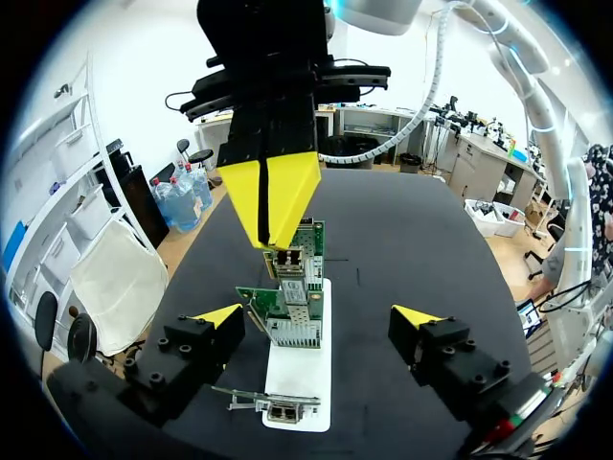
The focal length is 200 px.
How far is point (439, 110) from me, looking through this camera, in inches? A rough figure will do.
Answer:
63
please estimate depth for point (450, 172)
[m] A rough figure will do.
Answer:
1.75
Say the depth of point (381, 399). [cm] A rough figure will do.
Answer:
18
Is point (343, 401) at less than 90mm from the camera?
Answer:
No.
